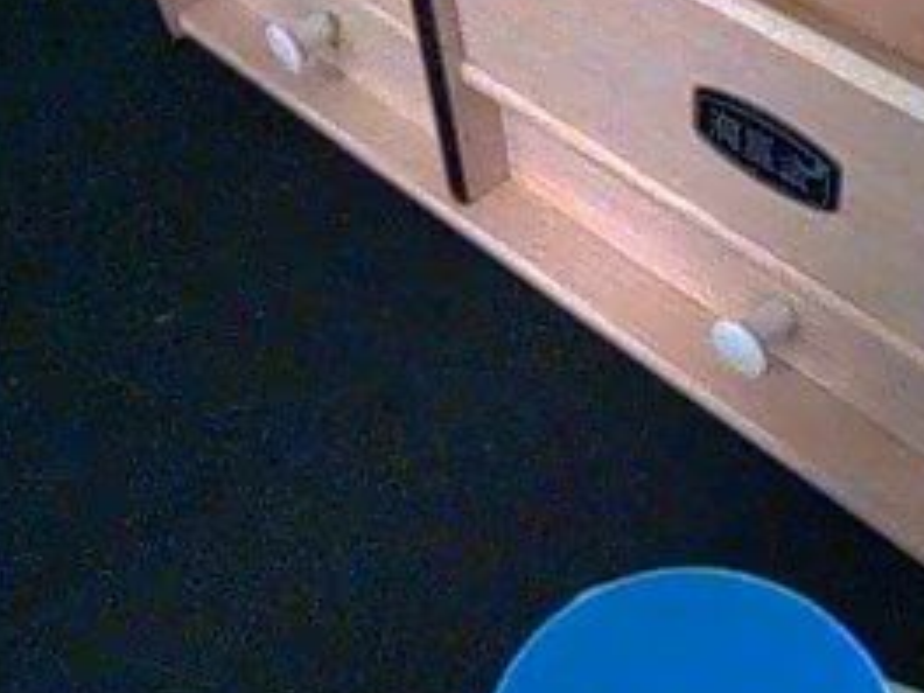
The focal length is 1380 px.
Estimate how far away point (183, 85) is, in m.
0.35
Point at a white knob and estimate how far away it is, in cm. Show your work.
Location: (750, 337)
Opposite edges: (721, 359), (796, 321)
Size in the image = sqrt((796 - 721)^2 + (359 - 321)^2) = 84 px
True size ≈ 1.5 cm
Depth = focal length * true size / size in the image = 1380 * 1.5 / 84 = 24.6 cm
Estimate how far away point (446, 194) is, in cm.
30.7
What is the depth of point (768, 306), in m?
0.25
